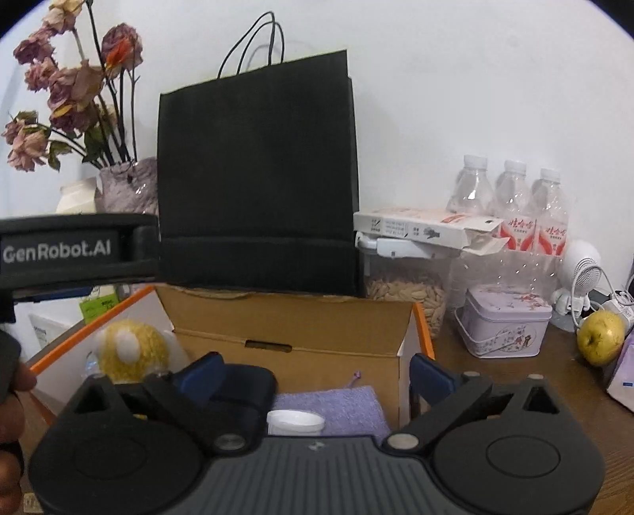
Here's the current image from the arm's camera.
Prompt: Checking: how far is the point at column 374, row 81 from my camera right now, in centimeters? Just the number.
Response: 32.2

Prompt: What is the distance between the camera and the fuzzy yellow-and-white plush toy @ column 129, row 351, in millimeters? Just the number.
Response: 176

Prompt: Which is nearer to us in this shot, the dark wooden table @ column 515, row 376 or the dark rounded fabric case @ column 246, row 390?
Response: dark rounded fabric case

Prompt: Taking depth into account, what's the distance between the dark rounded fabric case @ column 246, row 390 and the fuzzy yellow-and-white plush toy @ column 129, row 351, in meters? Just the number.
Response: 0.097

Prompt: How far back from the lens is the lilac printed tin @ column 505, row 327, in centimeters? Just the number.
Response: 27.2

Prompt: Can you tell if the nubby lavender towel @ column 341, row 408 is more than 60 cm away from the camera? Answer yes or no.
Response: No.

